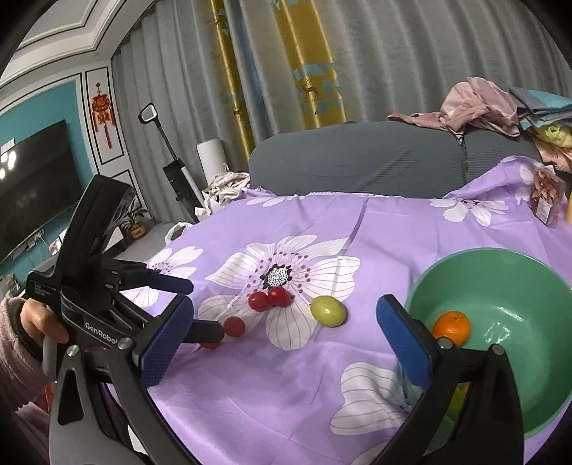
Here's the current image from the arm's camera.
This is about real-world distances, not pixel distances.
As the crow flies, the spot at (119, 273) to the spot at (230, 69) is 133.8 centimeters.
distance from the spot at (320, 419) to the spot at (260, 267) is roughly 25.2 centimeters
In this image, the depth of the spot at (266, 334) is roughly 25.1 centimeters.
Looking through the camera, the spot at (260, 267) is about 35.2 centimeters away.
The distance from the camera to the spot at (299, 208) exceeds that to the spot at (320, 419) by 42.6 centimeters.
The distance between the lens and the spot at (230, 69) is 100.8 centimeters.
